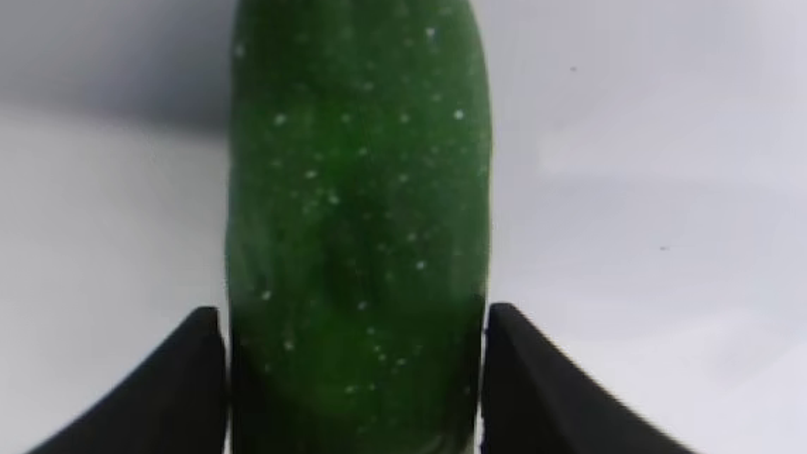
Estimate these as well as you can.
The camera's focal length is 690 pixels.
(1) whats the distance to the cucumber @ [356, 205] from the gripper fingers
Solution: 37 millimetres.
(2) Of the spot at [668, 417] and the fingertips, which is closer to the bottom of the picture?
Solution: The spot at [668, 417].
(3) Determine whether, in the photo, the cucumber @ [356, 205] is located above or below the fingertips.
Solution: Above.
